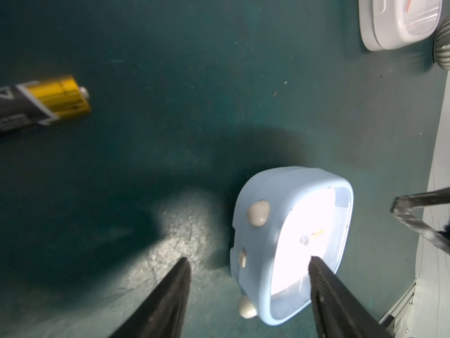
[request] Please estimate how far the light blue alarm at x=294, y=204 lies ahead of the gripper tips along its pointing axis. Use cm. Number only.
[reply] 1.6
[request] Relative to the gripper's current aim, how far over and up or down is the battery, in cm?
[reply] left: 7.4 / up: 7.6
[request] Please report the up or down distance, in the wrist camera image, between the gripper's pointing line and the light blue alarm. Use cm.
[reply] up: 2.6
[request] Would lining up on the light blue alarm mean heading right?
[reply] Yes.
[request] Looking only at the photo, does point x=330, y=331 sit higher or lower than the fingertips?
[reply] Lower.
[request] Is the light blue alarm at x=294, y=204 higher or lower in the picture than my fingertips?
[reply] Higher.
